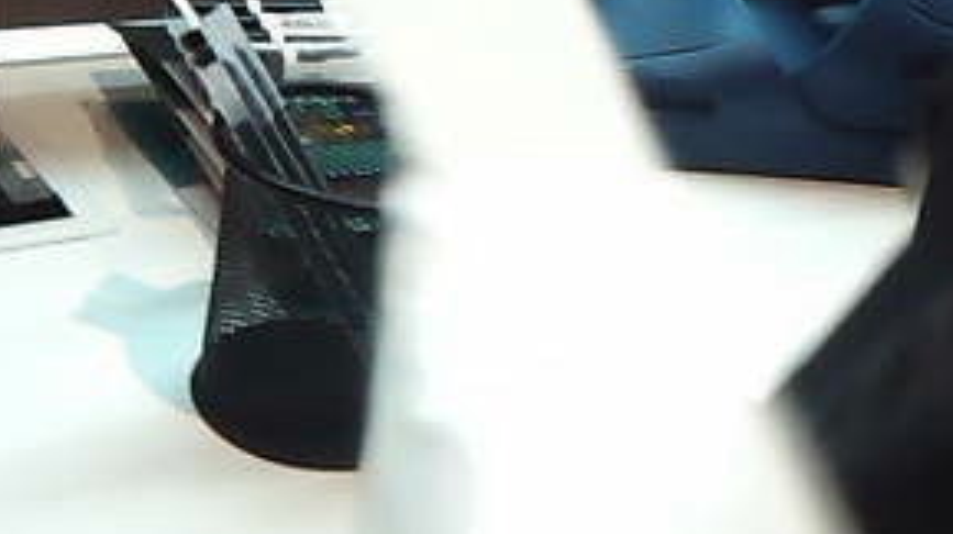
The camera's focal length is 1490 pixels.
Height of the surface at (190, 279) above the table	0 centimeters.
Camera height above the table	31 centimeters.
